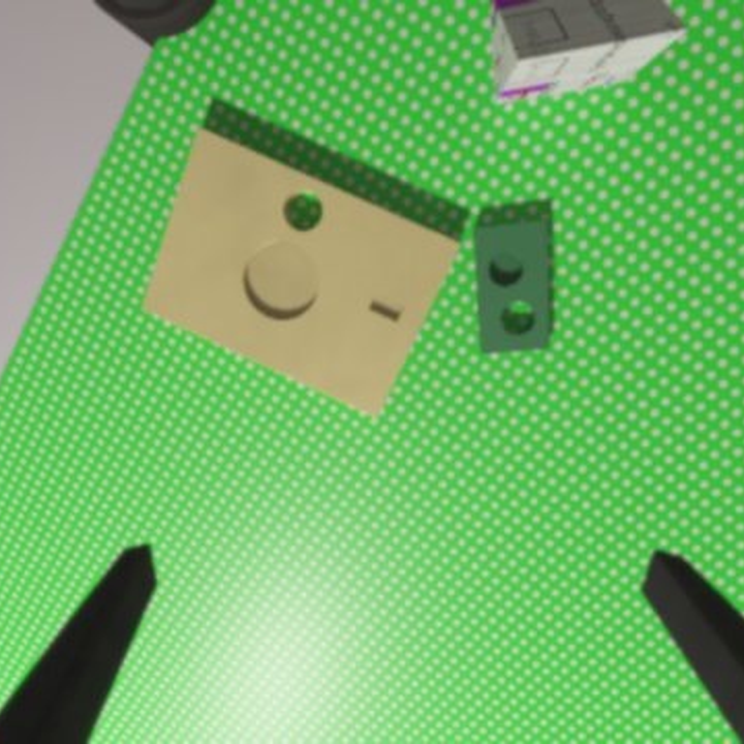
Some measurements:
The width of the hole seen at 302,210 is 1 inch.
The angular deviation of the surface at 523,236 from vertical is 90°.
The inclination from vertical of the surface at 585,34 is 41°.
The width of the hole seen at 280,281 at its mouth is 2 inches.
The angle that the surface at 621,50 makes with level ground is 89°.
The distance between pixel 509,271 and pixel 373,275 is 3 inches.
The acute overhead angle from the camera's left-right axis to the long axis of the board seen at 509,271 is 84°.
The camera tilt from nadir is 14°.
